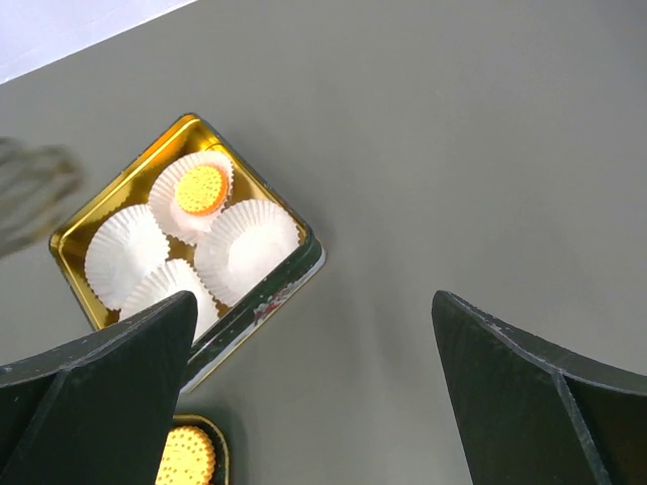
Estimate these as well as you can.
Input: Sweeping right in the camera image, does the gripper travel away from or toward the orange round cookie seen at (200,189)?
Output: away from
Input: Seen from the camera, to align the gripper with the orange round cookie, should I move the gripper left or right?
Output: left
